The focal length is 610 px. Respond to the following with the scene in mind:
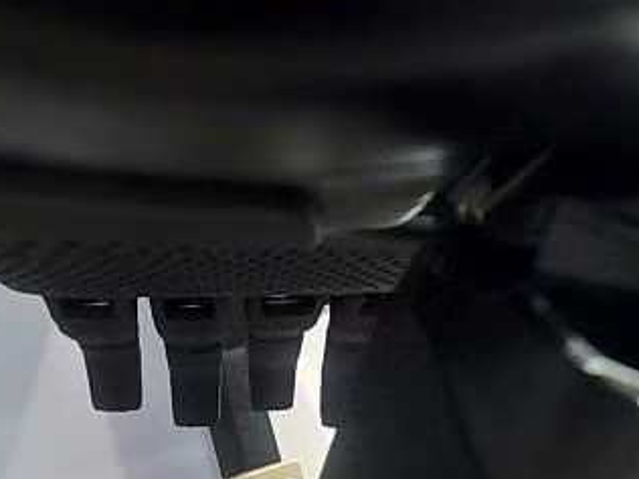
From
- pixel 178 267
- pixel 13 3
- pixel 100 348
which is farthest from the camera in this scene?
pixel 100 348

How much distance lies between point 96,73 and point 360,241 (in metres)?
0.04

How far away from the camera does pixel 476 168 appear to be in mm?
65

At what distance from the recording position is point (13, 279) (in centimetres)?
8.5

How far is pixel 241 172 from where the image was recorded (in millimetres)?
62

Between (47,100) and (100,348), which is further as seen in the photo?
(100,348)

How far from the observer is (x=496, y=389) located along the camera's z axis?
2.37 inches

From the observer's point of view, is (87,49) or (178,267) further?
(178,267)

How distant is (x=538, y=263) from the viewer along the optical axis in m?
0.06

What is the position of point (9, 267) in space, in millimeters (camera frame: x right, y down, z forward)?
(-42, 3, 79)

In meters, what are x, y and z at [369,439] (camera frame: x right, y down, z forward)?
(0.006, 0.023, 0.068)

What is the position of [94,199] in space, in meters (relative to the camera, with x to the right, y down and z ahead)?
(-0.023, -0.004, 0.062)

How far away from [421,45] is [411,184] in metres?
0.01

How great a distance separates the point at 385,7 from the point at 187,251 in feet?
0.12

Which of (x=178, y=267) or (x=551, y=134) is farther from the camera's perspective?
(x=178, y=267)

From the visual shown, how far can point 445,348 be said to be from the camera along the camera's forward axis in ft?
0.21

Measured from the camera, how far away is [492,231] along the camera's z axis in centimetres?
6.6

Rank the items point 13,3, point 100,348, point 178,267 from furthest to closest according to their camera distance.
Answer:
point 100,348, point 178,267, point 13,3

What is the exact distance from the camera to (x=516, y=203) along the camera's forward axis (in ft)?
0.21

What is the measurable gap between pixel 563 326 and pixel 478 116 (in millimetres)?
21

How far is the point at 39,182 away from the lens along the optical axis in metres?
0.06

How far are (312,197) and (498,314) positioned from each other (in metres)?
0.02
